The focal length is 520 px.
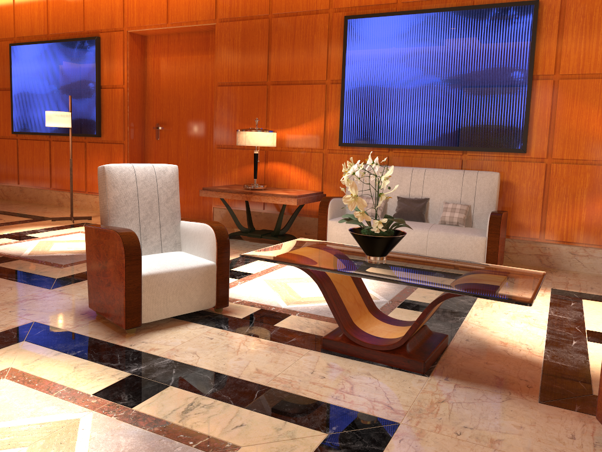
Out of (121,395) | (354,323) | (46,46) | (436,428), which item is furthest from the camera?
(46,46)

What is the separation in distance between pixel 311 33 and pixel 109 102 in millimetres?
3370

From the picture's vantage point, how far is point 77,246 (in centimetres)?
541

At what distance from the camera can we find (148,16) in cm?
718

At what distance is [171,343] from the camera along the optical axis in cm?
292

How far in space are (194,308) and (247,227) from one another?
11.6ft

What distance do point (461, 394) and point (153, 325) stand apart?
5.97 ft

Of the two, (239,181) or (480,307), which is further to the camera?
(239,181)

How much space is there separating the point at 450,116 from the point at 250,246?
254 centimetres

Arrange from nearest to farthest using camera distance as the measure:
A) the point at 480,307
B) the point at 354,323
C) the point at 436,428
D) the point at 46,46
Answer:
the point at 436,428 → the point at 354,323 → the point at 480,307 → the point at 46,46

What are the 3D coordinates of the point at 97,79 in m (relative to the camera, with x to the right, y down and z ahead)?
(-2.98, -1.84, 7.64)

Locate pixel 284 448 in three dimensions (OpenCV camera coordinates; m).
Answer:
(-0.06, 0.91, 1.95)

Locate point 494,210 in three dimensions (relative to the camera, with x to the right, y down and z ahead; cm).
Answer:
(188, 5, 508)

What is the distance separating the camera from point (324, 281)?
2943 millimetres

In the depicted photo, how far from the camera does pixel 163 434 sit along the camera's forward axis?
2021 mm

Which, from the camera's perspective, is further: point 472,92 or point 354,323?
point 472,92

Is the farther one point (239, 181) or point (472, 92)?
point (239, 181)

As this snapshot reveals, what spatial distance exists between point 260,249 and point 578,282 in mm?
3152

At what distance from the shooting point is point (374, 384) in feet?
8.23

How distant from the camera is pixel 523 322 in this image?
351cm

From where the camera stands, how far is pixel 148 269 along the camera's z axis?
309cm

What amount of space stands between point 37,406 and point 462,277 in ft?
6.72

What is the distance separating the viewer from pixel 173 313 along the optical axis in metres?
3.19
